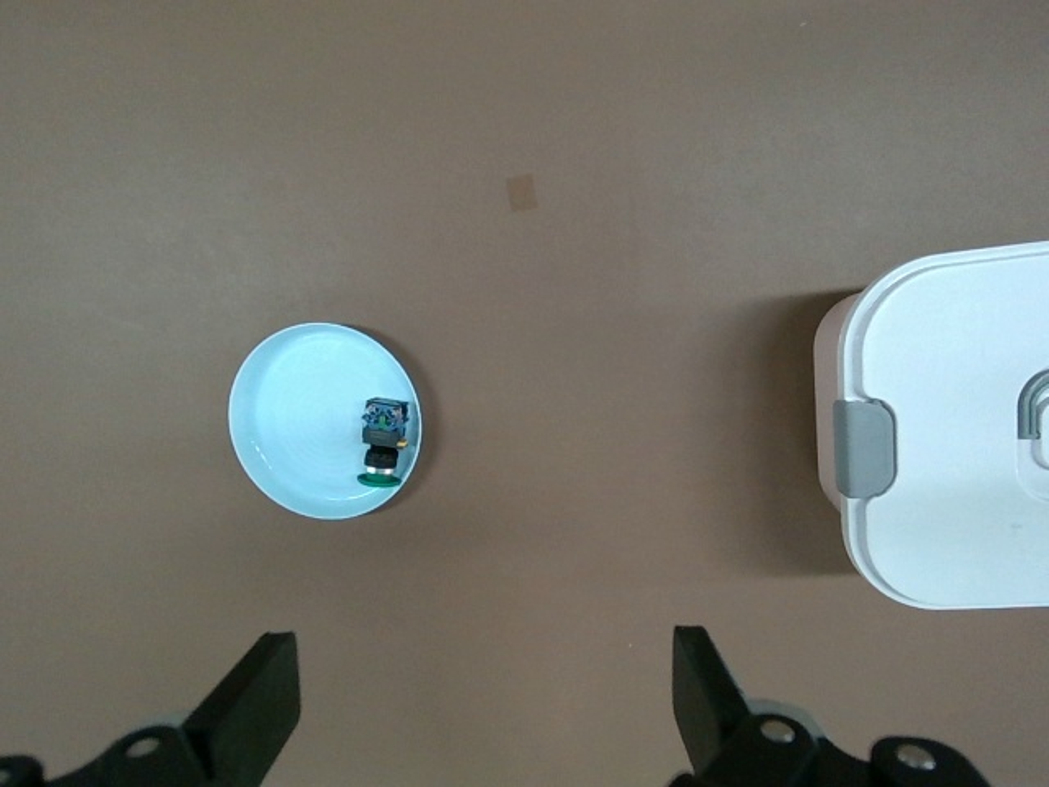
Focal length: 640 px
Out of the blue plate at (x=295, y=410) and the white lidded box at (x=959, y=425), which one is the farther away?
blue plate
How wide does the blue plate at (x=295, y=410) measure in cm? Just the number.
18.4
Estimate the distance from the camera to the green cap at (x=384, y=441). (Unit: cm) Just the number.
57.2
